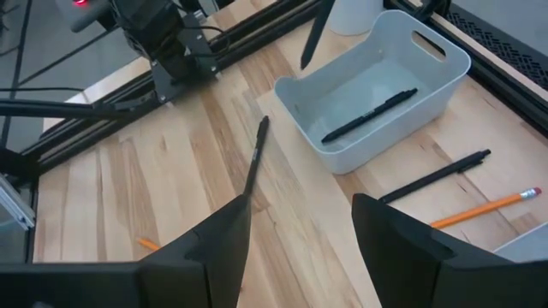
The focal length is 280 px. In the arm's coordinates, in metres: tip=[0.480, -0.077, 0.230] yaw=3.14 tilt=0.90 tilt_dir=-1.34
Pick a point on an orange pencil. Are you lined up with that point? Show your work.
Orange pencil: pixel (532, 192)
Going straight down, the gripper lands at: (344, 271)
Gap right in the picture ≈ 0.200 m
Gap up in the picture ≈ 0.068 m
Picture right, in the arm's axes = (cos(yaw), sin(yaw)) = (cos(3.14), sin(3.14)) = (-1.000, 0.002)
Picture up, in the arm's axes = (-sin(yaw), cos(yaw)) = (-0.002, -1.000)
Move = gap right × picture right + gap up × picture up = 0.200 × (-1.000, 0.002) + 0.068 × (-0.002, -1.000) = (-0.200, -0.068) m
New position = tip + move = (0.480, -0.077) + (-0.200, -0.068) = (0.280, -0.145) m
Distance to move = √((-0.200)² + (-0.068)²) = 0.211 m
Lined up (within 0.02 m)? 0.211 ≥ 0.02, so no
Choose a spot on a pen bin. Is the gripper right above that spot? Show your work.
Pen bin: pixel (404, 59)
Going straight down, the gripper lands at: (344, 271)
Gap right in the picture ≈ 0.117 m
Gap up in the picture ≈ 0.270 m
Picture right, in the arm's axes = (cos(yaw), sin(yaw)) = (cos(3.14), sin(3.14)) = (-1.000, 0.002)
Picture up, in the arm's axes = (-sin(yaw), cos(yaw)) = (-0.002, -1.000)
Move = gap right × picture right + gap up × picture up = 0.117 × (-1.000, 0.002) + 0.270 × (-0.002, -1.000) = (-0.118, -0.270) m
New position = tip + move = (0.480, -0.077) + (-0.118, -0.270) = (0.362, -0.347) m
Distance to move = √((-0.118)² + (-0.270)²) = 0.295 m
Lined up (within 0.02 m)? 0.295 ≥ 0.02, so no
